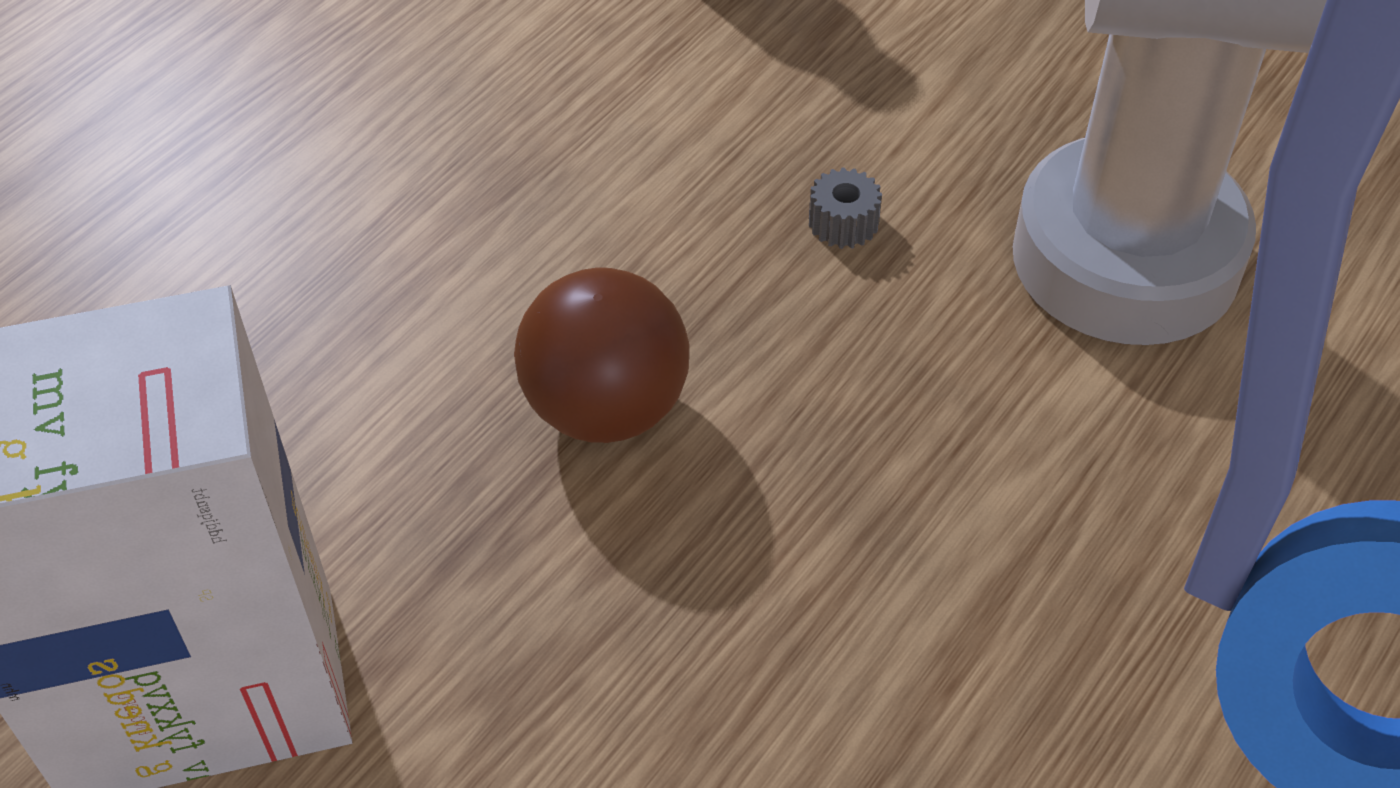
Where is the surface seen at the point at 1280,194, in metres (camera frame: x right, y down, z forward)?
(0.099, -0.034, 0.295)

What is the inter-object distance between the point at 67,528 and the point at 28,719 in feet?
0.327

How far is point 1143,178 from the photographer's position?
0.658m

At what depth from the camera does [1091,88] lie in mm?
800

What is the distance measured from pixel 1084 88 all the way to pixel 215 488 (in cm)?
48.2

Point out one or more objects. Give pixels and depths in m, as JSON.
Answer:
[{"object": "ball", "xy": [601, 355], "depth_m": 0.627}]

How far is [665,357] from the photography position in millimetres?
638

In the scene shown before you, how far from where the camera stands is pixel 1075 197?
2.297ft

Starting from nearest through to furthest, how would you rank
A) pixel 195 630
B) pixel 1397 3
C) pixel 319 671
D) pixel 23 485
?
1. pixel 1397 3
2. pixel 23 485
3. pixel 195 630
4. pixel 319 671

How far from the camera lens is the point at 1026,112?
0.791 m

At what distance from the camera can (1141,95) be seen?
631 mm

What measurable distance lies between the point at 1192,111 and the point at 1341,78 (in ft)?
1.163

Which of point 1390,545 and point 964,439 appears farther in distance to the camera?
point 964,439

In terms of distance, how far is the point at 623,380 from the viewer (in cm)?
63.0

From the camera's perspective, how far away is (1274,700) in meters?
0.325

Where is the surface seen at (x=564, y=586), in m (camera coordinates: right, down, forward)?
(-0.050, 0.071, 0.636)

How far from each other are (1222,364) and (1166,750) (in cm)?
17.8

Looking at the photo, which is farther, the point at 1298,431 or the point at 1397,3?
the point at 1298,431
